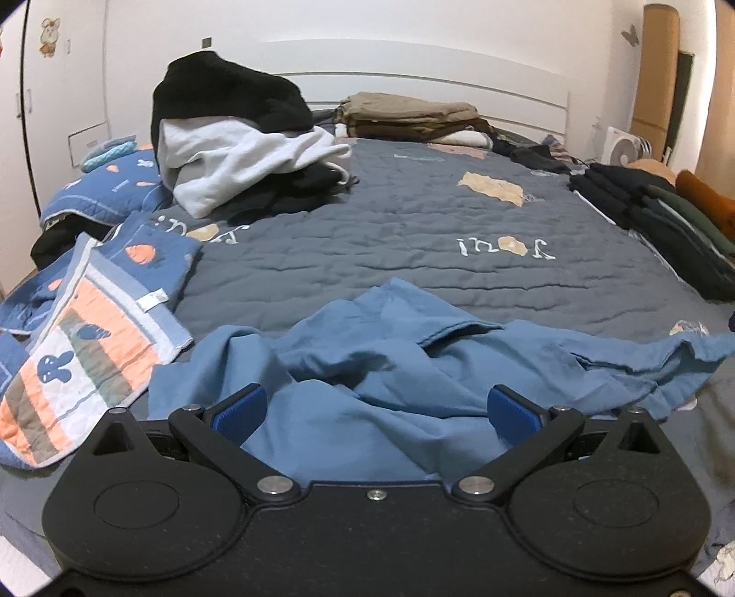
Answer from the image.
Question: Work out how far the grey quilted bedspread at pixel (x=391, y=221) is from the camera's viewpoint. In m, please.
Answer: That's 0.640 metres.

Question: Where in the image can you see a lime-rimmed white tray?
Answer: I can't see the lime-rimmed white tray here.

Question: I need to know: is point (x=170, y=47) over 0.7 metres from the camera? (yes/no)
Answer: Yes

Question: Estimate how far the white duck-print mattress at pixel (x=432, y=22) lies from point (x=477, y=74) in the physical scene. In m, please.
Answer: I can't find the white duck-print mattress in this picture.

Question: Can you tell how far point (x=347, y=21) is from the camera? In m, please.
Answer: I'd say 1.325 metres.

